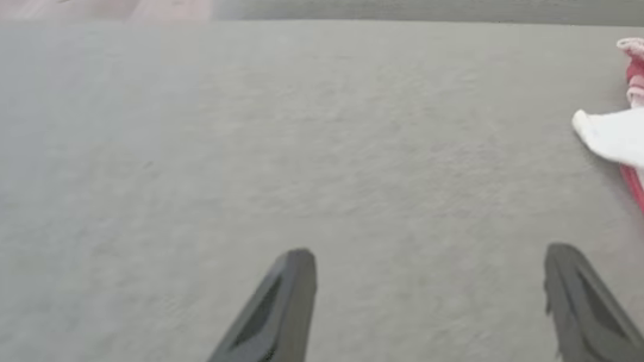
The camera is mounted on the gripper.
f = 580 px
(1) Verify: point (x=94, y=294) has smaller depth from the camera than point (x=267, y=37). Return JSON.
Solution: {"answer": true}
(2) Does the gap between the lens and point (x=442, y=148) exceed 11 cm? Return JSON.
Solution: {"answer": true}
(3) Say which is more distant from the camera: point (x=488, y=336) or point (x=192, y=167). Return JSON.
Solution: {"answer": "point (x=192, y=167)"}
